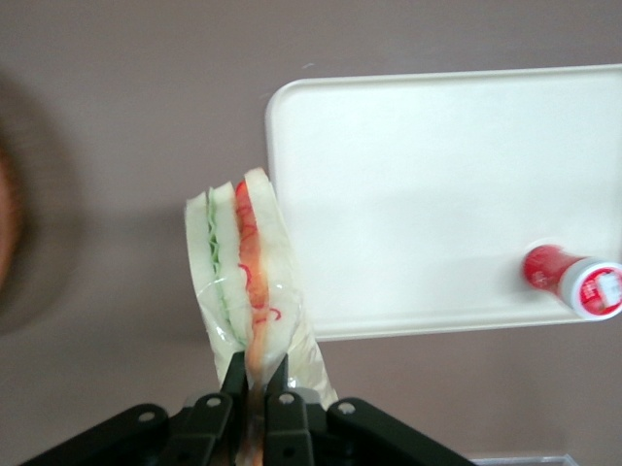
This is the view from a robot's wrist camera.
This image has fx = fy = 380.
Question: Give the depth of the wrapped sandwich seen at (x=247, y=271) relative to the camera. [centimetres]
Answer: 16.3 cm

Question: how far apart the wrapped sandwich seen at (x=247, y=271) and the spot at pixel (x=202, y=435)
[centimetres]
Answer: 7.8 cm

Question: What's the range from the camera to the spot at pixel (x=109, y=400)? [centimetres]
Answer: 42.4 cm

Question: Judge whether the spot at pixel (x=36, y=416) lies more than 60 cm away from the camera.
Answer: no

Question: What's the 3D distance the spot at pixel (x=113, y=74) to the spot at pixel (x=36, y=416)? [centimetres]
Answer: 38.6 cm

Question: What's the camera depth reading for the spot at pixel (x=480, y=41)? [centimetres]
Answer: 36.2 cm

